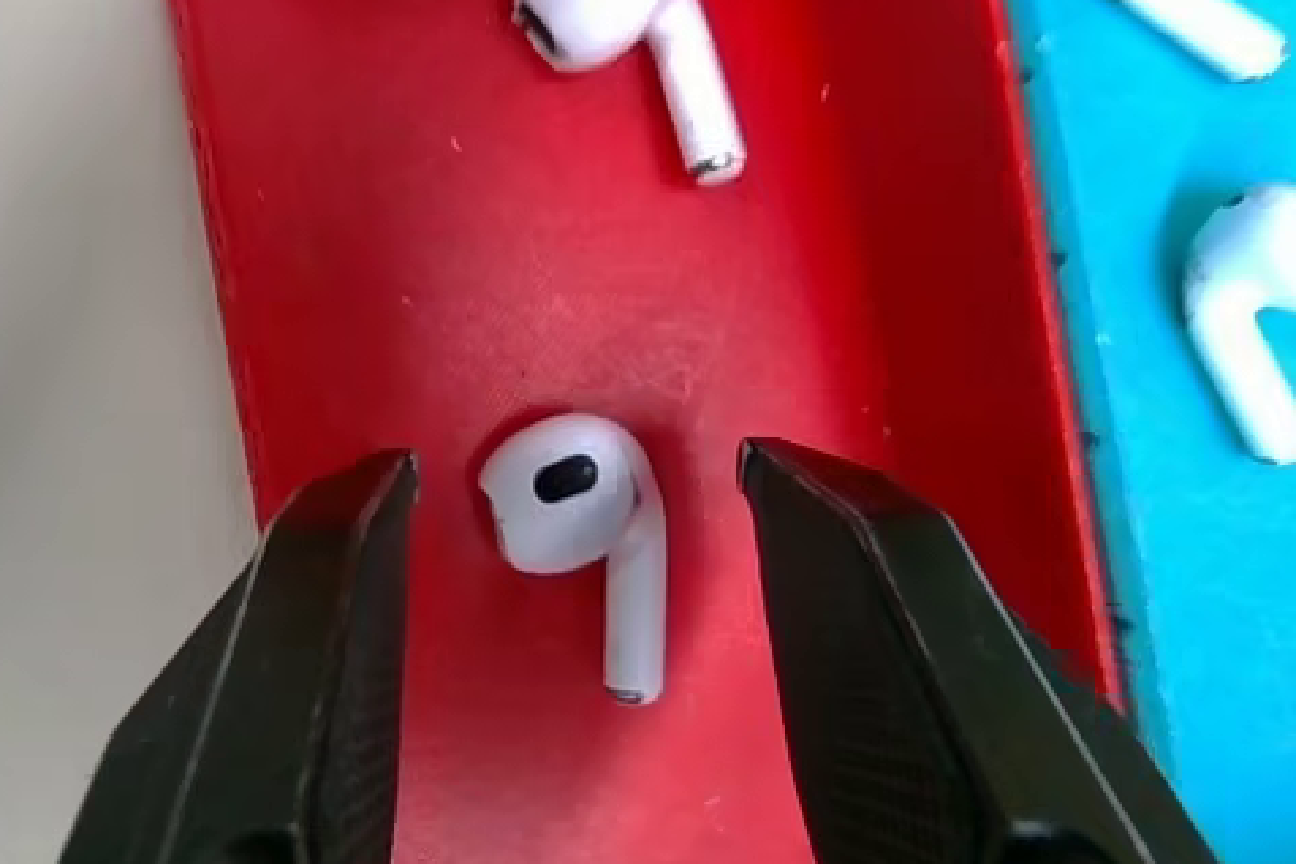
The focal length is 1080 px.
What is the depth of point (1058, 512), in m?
0.109
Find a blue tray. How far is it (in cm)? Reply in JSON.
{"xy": [1251, 569], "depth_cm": 14.0}
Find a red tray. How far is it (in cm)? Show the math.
Position in the image: (465, 243)
Edge pixels: (237, 388), (1045, 246)
Apparent size = sqrt((1045 - 237)**2 + (388 - 246)**2) = 820 px
Actual size ~ 8.9 cm
Depth = focal length * actual size / apparent size = 1080 * 8.9 / 820 = 11.7 cm
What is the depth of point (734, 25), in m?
0.133
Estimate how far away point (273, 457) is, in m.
0.127
